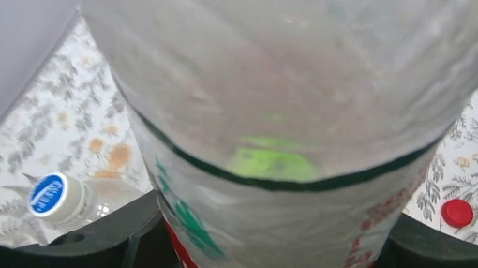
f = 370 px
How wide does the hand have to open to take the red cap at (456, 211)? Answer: Around 0.032 m
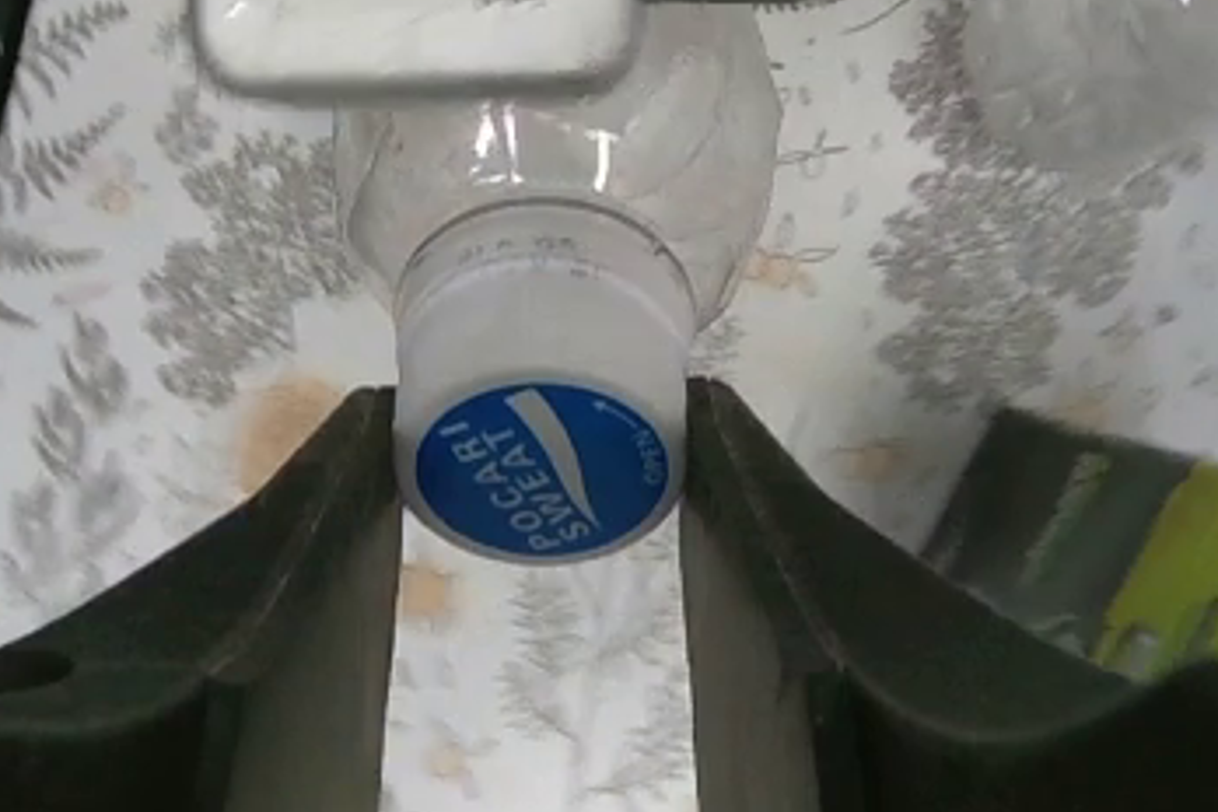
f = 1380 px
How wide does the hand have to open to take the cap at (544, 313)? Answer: Around 0.028 m
